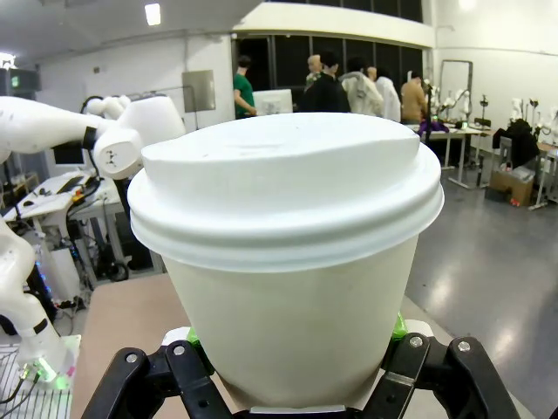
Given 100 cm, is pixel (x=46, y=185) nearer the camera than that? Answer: no
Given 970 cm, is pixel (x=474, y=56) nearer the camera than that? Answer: yes
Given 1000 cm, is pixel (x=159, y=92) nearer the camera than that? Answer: yes
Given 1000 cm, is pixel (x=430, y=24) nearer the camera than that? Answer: yes
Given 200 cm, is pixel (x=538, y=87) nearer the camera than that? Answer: no
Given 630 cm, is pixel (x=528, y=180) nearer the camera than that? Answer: yes
